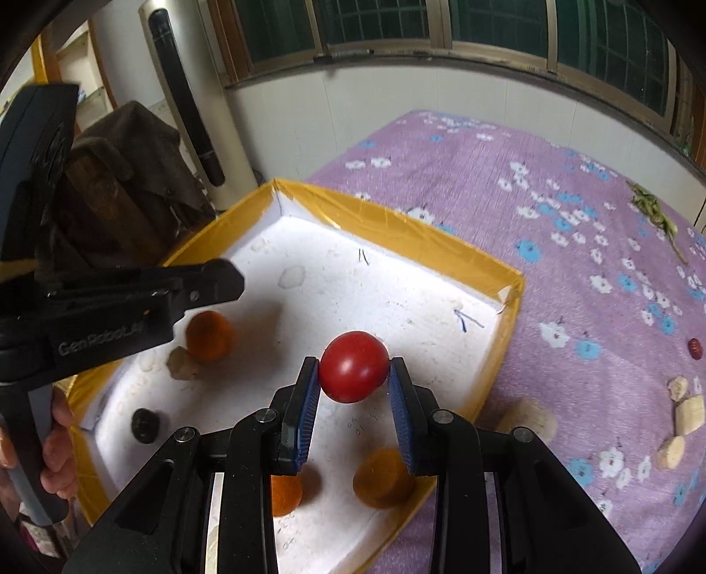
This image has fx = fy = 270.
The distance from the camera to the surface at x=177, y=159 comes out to 64.1 centimeters.
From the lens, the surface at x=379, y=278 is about 20.0 centimeters away.
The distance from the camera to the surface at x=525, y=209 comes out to 23.7 centimeters.
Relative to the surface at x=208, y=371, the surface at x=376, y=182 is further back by 11.9 centimeters.
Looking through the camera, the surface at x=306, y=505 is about 11.4 centimeters away.
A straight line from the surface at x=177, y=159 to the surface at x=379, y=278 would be 82.6 centimeters long.
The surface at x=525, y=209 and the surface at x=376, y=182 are 16.9 centimeters apart.
